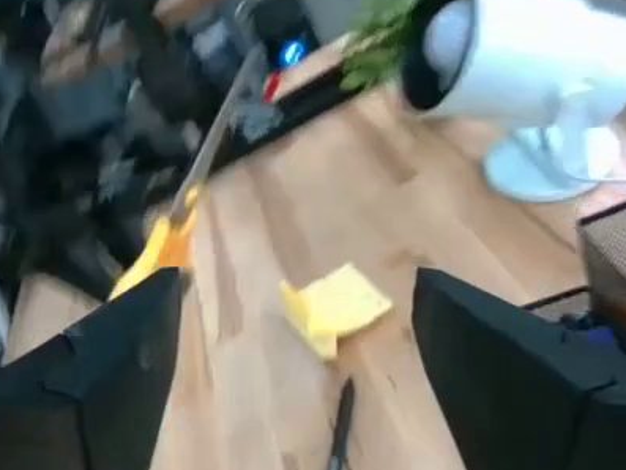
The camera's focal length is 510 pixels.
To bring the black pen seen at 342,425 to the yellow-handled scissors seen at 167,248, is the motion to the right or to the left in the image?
left
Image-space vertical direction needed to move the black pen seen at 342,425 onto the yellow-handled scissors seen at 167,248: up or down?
up
